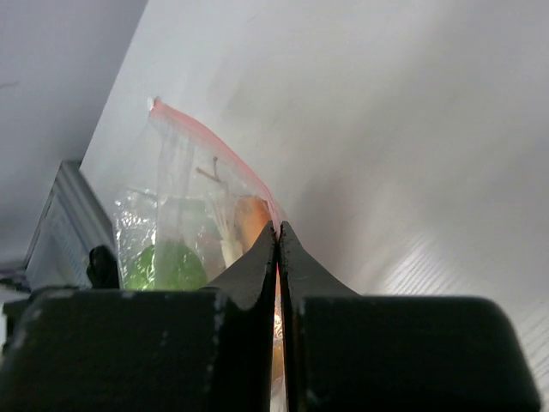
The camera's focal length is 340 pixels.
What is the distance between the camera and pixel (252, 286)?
0.094 m
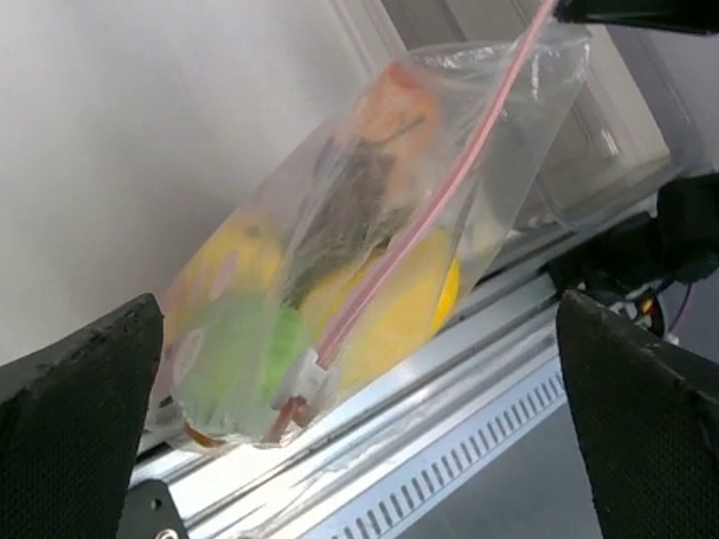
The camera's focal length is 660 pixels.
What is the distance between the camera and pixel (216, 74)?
0.513 m
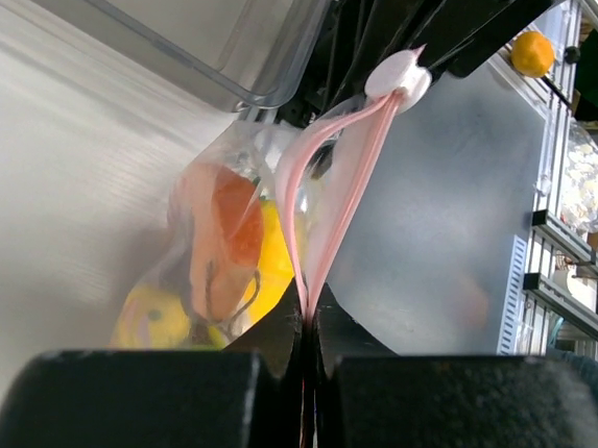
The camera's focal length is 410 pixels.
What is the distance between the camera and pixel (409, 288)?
0.538 m
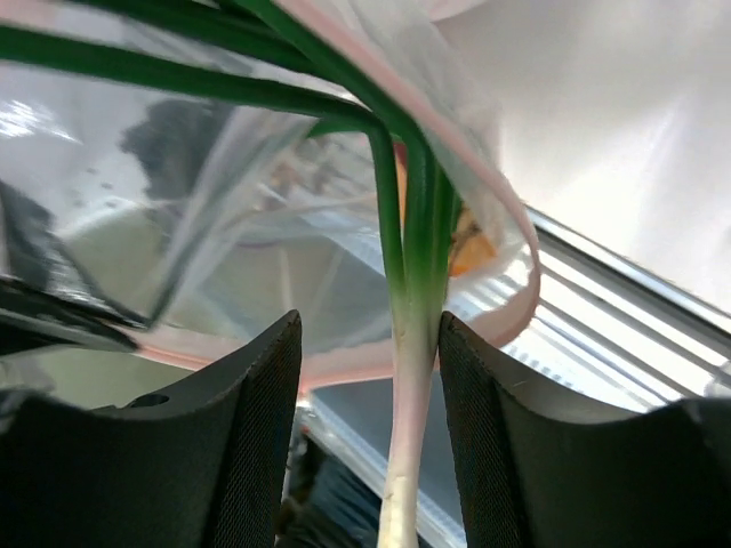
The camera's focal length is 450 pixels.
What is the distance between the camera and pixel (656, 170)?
0.286 m
